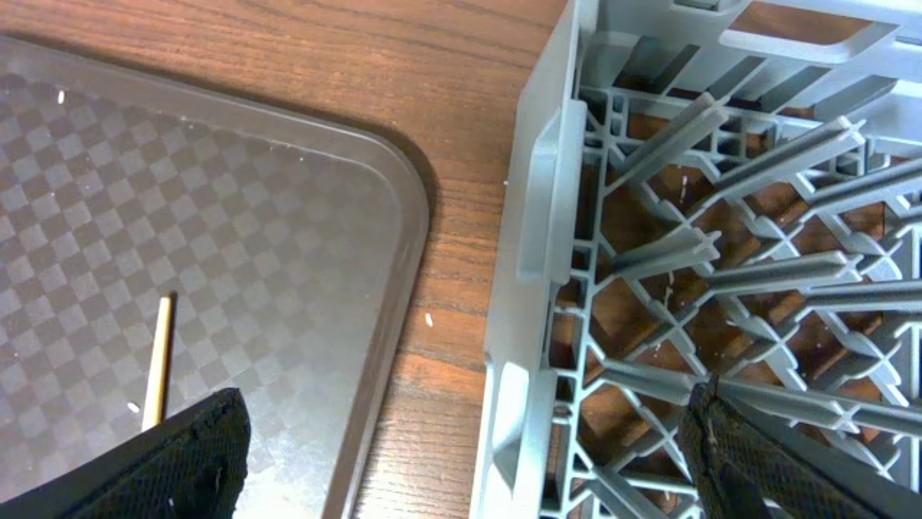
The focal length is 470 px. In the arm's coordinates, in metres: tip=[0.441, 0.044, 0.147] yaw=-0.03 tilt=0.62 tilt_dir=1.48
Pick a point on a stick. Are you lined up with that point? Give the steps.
Stick: pixel (154, 374)
Where the gripper would land, going straight down: (445, 378)
Error right in the picture ≈ -0.149 m
Error up in the picture ≈ 0.002 m
Picture right, in the arm's axes = (cos(yaw), sin(yaw)) = (cos(-0.03), sin(-0.03)) = (1.000, -0.030)
Picture up, in the arm's axes = (-sin(yaw), cos(yaw)) = (0.030, 1.000)
Move = error right × picture right + error up × picture up = -0.149 × (1.000, -0.030) + 0.002 × (0.030, 1.000) = (-0.149, 0.006) m
Goal = tip + move = (0.441, 0.044) + (-0.149, 0.006) = (0.292, 0.050) m
Distance to move = √((-0.149)² + 0.006²) = 0.149 m
Lined up (within 0.02 m)? 0.149 ≥ 0.02, so no
